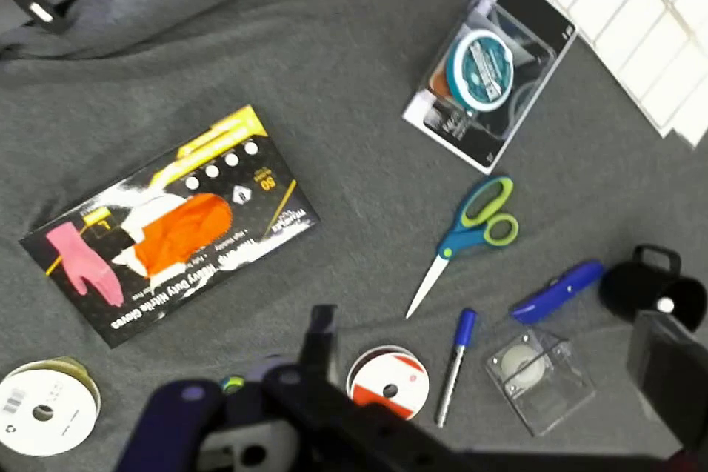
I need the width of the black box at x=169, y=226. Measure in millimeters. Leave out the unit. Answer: 126
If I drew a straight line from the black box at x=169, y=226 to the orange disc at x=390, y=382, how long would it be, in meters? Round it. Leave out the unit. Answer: 0.32
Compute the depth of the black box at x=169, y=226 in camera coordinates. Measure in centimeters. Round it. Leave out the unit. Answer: 51
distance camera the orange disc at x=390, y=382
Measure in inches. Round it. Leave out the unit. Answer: 26
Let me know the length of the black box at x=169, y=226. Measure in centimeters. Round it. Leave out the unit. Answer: 24
